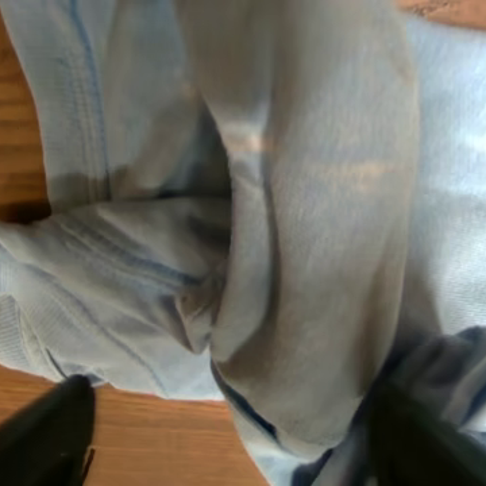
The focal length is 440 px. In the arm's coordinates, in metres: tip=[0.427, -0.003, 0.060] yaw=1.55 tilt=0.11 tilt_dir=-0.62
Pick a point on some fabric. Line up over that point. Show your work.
Fabric: at (331, 224)
Where the gripper would land: (233, 375)
Error right in the image ≈ 0.019 m
Error up in the image ≈ 0.037 m
Image right, in the arm's axes = (cos(yaw), sin(yaw)) = (cos(1.55), sin(1.55)) = (0.021, 1.000)
Image up, in the arm's axes = (-sin(yaw), cos(yaw)) = (-1.000, 0.021)
Move = error right · image right + error up · image up = 0.019 · (0.021, 1.000) + 0.037 · (-1.000, 0.021) = (-0.037, 0.020) m
Goal = tip + move = (0.427, -0.003) + (-0.037, 0.020) = (0.390, 0.017) m
Distance to move = √((-0.037)² + 0.020²) = 0.042 m
Lined up already (within 0.02 m)? 0.042 ≥ 0.02, so no
